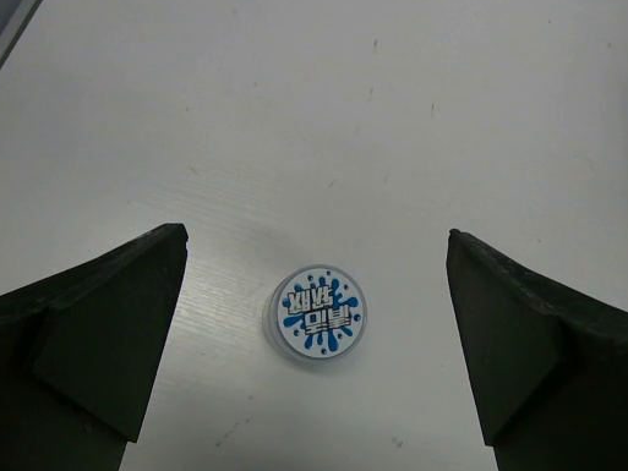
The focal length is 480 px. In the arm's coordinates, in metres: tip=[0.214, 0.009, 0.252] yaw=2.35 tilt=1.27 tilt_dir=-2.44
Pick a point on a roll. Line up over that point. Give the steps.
Roll: pixel (318, 312)
Going straight down, the gripper lands at: (248, 317)
Gap right in the image ≈ 0.040 m
Gap up in the image ≈ -0.002 m
Image right, in the arm's axes = (cos(yaw), sin(yaw)) = (cos(2.35), sin(2.35)) = (-0.703, 0.711)
Image up, in the arm's axes = (-sin(yaw), cos(yaw)) = (-0.711, -0.703)
Move = gap right × image right + gap up × image up = 0.040 × (-0.703, 0.711) + (-0.002) × (-0.711, -0.703) = (-0.027, 0.030) m
New position = tip + move = (0.214, 0.009) + (-0.027, 0.030) = (0.187, 0.039) m
Length of the move = √((-0.027)² + 0.030²) = 0.040 m
Lined up before moving (within 0.02 m)? 0.040 ≥ 0.02, so no
